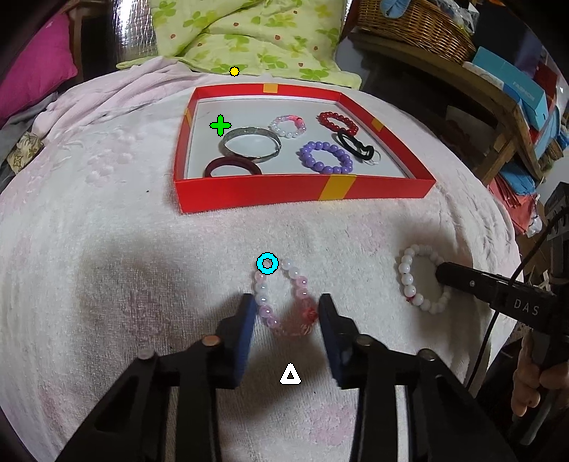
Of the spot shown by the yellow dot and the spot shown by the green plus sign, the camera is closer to the spot shown by the green plus sign.
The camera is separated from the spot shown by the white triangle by 4.2 inches.
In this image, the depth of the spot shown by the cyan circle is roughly 5.7 inches.
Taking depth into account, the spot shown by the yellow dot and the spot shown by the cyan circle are 24.2 inches apart.
